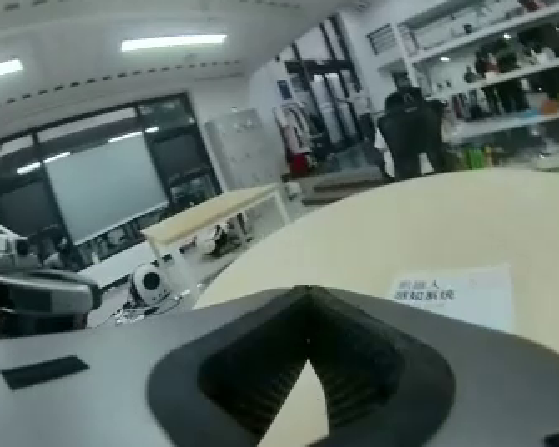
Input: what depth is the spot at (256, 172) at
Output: ~432.6 cm
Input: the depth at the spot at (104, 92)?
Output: ~327.0 cm
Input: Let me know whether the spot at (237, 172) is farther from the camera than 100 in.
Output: Yes
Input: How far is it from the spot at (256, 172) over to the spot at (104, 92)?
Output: ~283.9 cm
